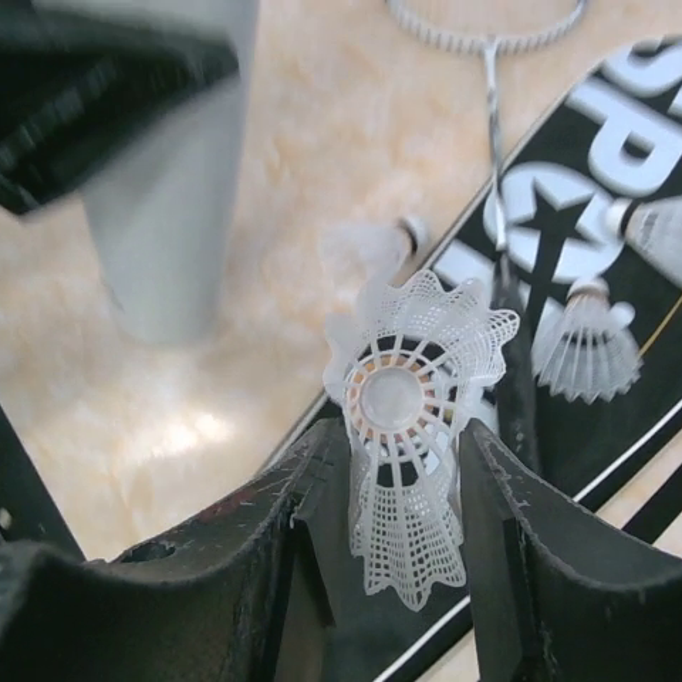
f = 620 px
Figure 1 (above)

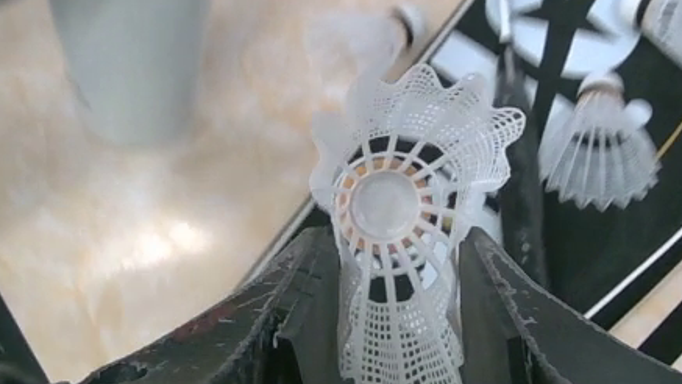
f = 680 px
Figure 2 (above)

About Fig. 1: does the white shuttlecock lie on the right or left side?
right
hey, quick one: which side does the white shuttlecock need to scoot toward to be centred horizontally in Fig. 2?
left
